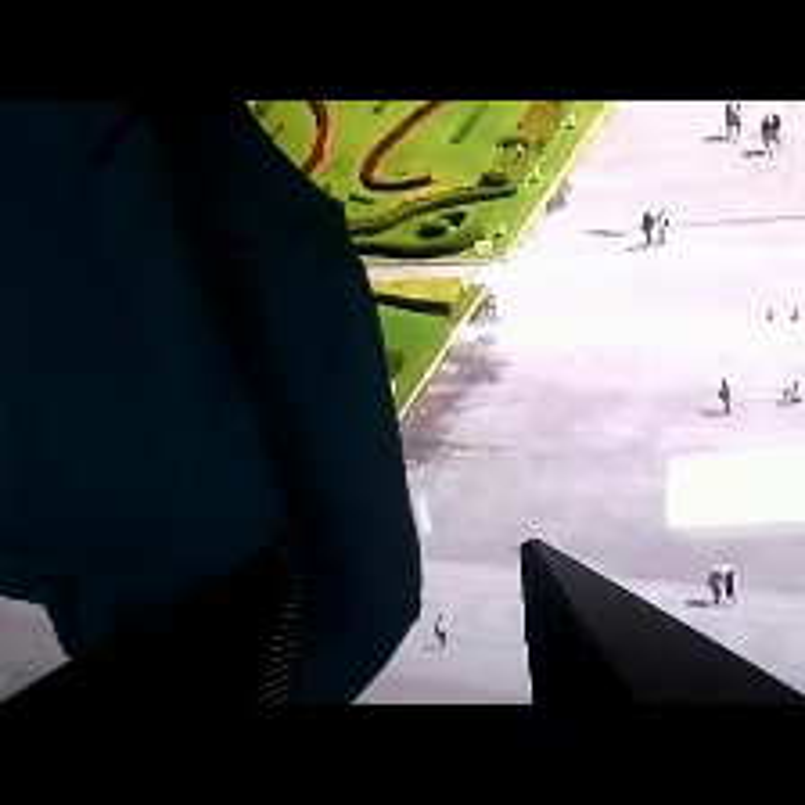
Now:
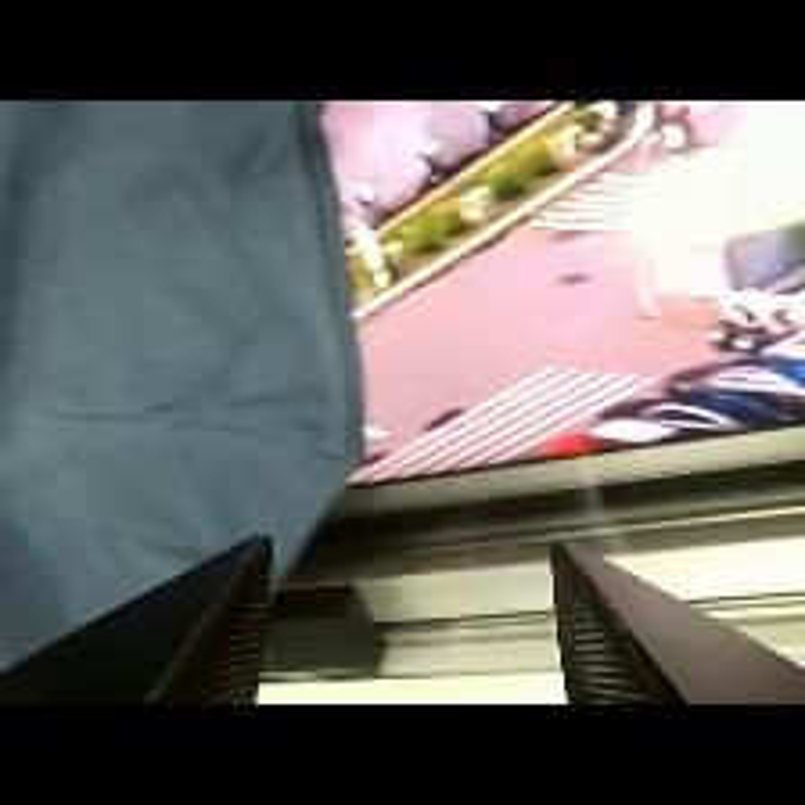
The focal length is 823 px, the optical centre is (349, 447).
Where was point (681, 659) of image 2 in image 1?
on the gripper
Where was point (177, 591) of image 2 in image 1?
on the gripper
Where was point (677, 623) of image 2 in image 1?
on the gripper
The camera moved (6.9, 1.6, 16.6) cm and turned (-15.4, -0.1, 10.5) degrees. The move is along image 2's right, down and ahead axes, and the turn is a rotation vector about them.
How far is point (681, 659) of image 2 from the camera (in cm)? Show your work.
Same point in image 1: it moves with the camera, so can't triangulate
Depth by eye ~ 11.8 cm
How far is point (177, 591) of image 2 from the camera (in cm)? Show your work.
Same point in image 1: it moves with the camera, so can't triangulate
Depth by eye ~ 14.0 cm
